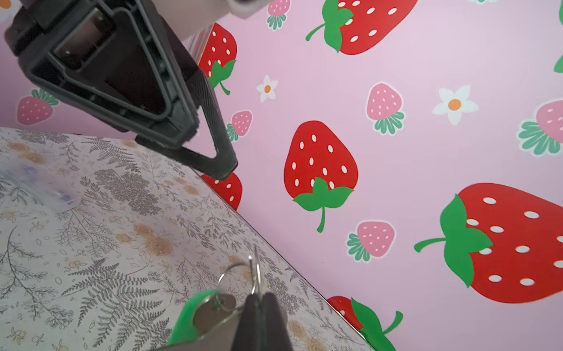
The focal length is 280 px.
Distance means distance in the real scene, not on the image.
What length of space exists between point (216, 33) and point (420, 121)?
0.588 metres

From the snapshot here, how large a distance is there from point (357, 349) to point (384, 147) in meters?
0.337

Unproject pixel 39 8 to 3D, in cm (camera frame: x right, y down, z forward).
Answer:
(-11.8, -7.6, 11.9)

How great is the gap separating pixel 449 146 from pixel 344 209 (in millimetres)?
216

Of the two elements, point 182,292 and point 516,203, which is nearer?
point 182,292

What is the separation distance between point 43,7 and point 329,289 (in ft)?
1.966

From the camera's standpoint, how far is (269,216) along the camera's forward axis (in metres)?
0.672

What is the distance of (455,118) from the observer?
1.606ft

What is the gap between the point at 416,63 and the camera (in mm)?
519

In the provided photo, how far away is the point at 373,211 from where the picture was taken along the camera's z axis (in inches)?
21.90

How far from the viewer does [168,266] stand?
1.394 feet

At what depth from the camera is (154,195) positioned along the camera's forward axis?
562 millimetres

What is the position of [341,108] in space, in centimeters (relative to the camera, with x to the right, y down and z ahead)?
(12.5, -13.6, 58.9)

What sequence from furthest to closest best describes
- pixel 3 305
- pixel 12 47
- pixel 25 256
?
pixel 25 256
pixel 3 305
pixel 12 47

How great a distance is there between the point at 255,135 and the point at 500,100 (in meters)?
0.481

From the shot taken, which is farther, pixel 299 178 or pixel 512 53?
pixel 299 178

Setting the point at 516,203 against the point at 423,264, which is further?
the point at 423,264

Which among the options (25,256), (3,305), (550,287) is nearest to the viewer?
(3,305)

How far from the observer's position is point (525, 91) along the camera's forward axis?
17.52 inches

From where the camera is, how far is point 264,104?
26.93 inches

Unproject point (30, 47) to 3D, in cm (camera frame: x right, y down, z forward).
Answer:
(-12.1, -5.7, 11.9)

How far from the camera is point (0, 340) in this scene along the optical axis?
247 millimetres

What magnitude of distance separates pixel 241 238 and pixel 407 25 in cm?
51.7
